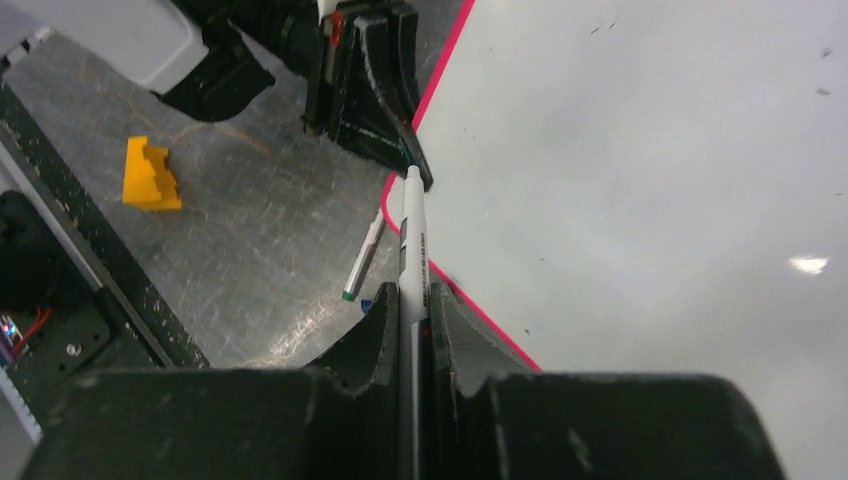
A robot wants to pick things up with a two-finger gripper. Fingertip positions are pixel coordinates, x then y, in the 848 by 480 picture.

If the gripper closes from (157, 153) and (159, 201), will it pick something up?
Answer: No

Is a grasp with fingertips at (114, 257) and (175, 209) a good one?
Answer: No

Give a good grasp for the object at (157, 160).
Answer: [[151, 216], [159, 140]]

